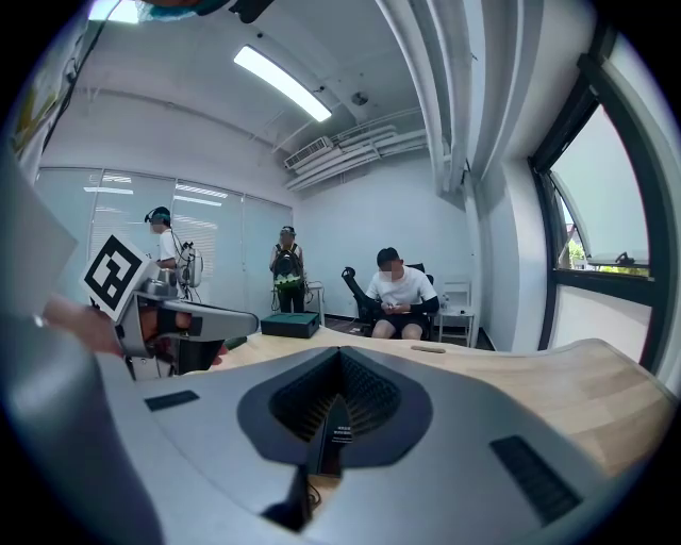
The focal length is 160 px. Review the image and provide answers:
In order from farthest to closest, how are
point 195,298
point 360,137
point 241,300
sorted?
1. point 241,300
2. point 360,137
3. point 195,298

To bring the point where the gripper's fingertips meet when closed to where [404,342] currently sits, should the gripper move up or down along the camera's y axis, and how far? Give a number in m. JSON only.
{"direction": "down", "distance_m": 0.214}

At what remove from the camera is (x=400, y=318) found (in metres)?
1.238

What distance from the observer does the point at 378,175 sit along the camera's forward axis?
8.023ft

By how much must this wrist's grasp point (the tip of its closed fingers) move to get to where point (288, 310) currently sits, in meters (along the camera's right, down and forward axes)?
(-0.624, 0.457, 1.804)

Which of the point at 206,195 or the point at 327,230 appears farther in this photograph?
the point at 327,230

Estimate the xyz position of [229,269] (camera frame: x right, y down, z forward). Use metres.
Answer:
(-1.758, 0.010, 2.268)

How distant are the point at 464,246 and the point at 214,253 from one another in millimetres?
3576

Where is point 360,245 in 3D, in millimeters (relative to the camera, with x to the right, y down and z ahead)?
(343, -402, 2664)

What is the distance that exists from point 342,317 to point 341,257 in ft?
3.672

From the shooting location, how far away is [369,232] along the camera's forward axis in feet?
8.430

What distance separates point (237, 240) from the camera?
2.377 meters

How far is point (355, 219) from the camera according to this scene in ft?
8.847

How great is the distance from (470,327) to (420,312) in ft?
3.145

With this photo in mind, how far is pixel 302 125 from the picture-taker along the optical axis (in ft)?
6.970

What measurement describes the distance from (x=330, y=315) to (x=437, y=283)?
78.09 inches

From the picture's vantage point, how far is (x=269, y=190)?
2802mm

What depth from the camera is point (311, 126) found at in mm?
2159

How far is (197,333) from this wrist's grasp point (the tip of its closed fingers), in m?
0.125

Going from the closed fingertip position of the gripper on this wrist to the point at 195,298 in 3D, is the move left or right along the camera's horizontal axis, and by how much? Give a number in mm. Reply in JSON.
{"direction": "left", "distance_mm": 2050}

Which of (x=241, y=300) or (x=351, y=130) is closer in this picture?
(x=351, y=130)

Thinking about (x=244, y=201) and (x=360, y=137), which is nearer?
(x=360, y=137)

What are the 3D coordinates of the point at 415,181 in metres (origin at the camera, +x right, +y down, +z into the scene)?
(1.144, -1.326, 2.121)

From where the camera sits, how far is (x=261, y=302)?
271.6 centimetres

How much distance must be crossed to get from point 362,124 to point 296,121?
3.556ft

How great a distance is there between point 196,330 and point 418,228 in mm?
2485

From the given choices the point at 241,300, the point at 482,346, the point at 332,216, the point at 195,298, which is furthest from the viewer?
the point at 332,216
